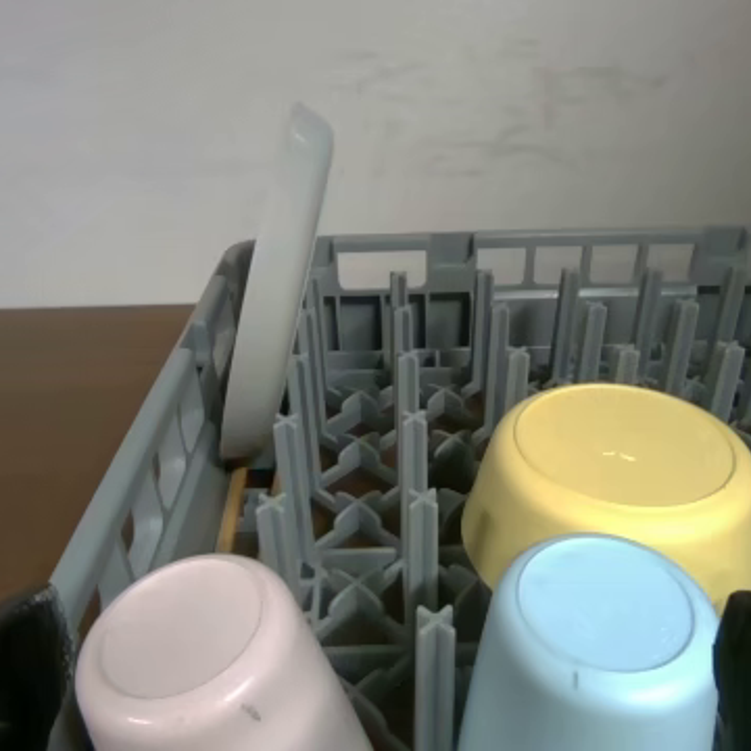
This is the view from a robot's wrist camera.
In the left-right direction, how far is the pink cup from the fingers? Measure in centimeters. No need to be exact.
left by 4

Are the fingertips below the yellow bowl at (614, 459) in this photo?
yes

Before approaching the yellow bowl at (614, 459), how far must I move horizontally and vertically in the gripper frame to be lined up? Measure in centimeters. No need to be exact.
right by 8; down by 6

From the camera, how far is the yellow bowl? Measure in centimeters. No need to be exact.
25

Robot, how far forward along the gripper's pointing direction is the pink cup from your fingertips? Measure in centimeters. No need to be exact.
4

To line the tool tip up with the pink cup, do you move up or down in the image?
down

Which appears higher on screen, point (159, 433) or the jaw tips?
point (159, 433)

